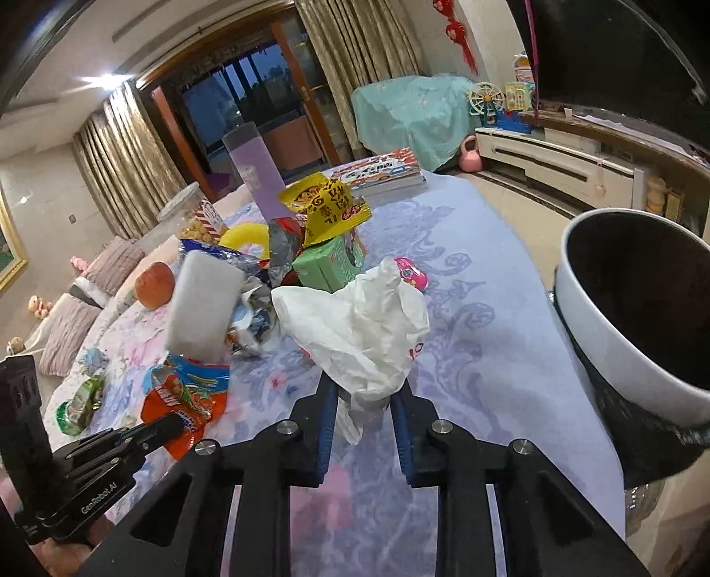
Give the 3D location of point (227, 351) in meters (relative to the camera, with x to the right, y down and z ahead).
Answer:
(-0.112, 0.040, 0.209)

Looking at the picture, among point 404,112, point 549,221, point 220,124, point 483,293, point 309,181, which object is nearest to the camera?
point 483,293

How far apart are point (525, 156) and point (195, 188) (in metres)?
1.506

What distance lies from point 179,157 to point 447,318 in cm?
309.6

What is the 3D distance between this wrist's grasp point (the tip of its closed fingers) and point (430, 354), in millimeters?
55

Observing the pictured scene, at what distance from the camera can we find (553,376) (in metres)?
0.115

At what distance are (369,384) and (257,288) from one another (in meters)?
0.164

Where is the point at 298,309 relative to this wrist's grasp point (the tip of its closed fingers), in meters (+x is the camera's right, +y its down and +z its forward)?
(-0.027, -0.035, -0.019)

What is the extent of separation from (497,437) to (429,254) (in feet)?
0.533

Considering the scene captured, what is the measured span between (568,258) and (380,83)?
8.338 ft

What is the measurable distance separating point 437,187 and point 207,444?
0.386 meters

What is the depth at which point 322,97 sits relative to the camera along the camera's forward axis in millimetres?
2103

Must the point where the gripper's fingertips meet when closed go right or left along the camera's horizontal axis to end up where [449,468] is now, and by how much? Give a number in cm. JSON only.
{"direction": "right", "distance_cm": 2.1}

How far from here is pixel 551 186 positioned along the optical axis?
41.50 inches

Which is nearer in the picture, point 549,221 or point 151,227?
point 549,221

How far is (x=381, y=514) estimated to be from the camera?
0.339ft

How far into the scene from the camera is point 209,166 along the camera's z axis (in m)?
2.714

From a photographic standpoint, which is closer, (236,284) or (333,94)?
(236,284)

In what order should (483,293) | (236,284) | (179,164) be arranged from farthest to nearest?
(179,164), (236,284), (483,293)

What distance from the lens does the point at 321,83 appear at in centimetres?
200.6

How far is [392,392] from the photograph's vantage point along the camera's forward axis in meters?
0.087

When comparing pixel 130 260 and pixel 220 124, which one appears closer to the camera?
pixel 130 260

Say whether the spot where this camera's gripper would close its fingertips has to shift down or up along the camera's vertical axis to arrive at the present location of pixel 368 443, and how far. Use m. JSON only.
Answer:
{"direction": "down", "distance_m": 0.040}

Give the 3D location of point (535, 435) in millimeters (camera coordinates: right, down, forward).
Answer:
(85, 63, 101)

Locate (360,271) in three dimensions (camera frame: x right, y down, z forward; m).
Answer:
(0.000, -0.031, 0.258)

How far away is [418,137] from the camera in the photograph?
1.470m

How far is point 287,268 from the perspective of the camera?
238 millimetres
